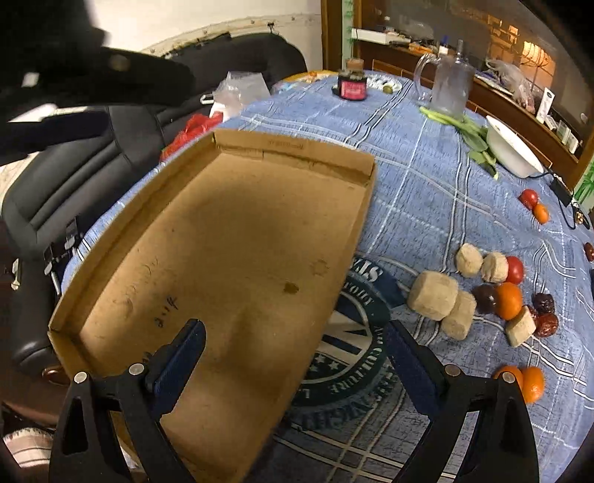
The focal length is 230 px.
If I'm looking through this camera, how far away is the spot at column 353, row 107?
33.9 centimeters.

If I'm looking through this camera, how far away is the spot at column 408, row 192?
22.1 centimeters.

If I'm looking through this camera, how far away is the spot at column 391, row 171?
23.9 centimeters.

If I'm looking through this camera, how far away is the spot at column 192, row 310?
15.8 centimeters.

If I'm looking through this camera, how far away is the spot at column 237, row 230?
19.8 centimeters.

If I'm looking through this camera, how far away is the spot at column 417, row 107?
35.2 centimeters.

